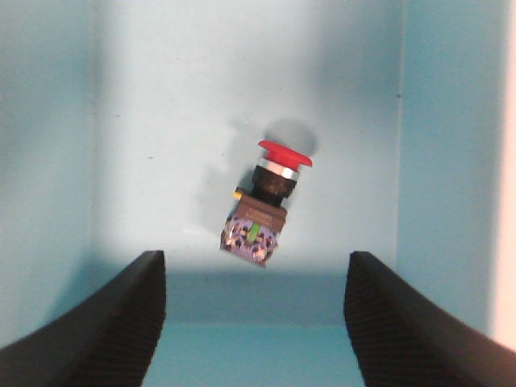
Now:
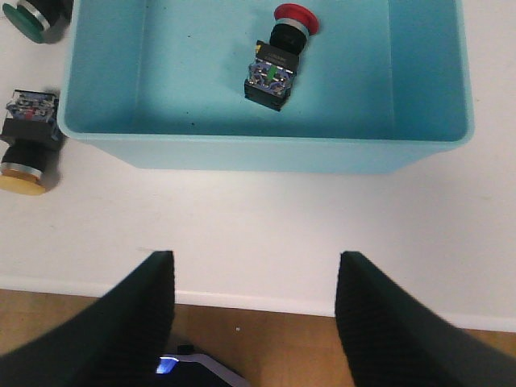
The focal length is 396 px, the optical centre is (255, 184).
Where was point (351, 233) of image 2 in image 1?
out of view
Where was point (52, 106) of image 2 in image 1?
out of view
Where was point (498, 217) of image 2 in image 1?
hidden
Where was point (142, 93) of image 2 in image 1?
[95, 234]
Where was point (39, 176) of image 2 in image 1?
out of view
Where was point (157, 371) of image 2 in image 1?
on the gripper
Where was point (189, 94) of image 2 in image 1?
[154, 235]
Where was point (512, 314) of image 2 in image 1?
out of view
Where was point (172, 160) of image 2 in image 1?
hidden
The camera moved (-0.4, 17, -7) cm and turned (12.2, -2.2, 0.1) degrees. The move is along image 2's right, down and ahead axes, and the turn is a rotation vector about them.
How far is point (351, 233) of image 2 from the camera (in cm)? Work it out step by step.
Same point in image 1: out of view, so can't triangulate
Depth by eye ~ 32.0 cm
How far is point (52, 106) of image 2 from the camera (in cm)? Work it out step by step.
Same point in image 1: out of view, so can't triangulate
Depth by eye ~ 31.4 cm
